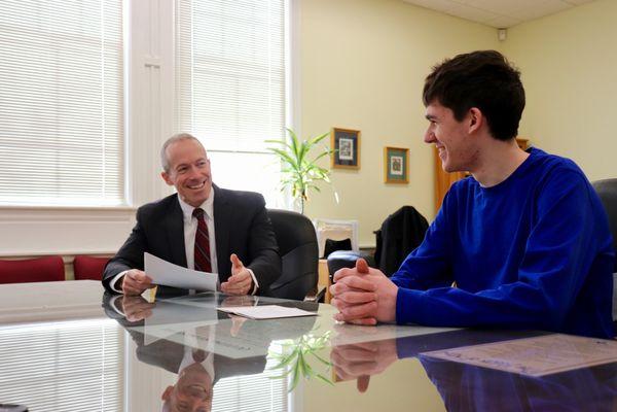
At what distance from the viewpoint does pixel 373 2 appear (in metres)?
6.39

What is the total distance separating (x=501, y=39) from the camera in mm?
7555

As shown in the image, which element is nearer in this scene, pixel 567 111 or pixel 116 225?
pixel 116 225

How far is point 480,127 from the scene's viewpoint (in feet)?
5.17

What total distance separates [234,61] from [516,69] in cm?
417

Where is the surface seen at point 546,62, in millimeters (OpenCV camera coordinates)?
(2745, -1654, 7031)

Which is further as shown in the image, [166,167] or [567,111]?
[567,111]

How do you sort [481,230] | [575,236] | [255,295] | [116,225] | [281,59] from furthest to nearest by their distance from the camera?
[281,59], [116,225], [255,295], [481,230], [575,236]

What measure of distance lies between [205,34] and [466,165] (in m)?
4.18

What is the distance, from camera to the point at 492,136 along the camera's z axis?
5.19ft

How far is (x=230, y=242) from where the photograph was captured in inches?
100

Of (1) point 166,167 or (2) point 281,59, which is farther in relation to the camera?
(2) point 281,59

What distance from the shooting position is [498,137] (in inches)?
62.1

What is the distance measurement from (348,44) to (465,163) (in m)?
4.80

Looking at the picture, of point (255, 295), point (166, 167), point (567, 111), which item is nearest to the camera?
point (255, 295)

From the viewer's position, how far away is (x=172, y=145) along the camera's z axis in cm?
272

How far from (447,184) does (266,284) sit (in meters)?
4.82

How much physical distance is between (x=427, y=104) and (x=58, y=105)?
12.2ft

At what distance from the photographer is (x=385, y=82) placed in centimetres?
648

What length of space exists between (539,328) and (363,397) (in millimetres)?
671

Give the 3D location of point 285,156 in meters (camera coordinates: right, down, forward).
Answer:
(-0.20, -0.44, 5.37)

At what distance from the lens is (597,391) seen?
0.72 meters

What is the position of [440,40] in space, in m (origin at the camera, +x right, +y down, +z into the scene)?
(1.51, -1.89, 6.97)
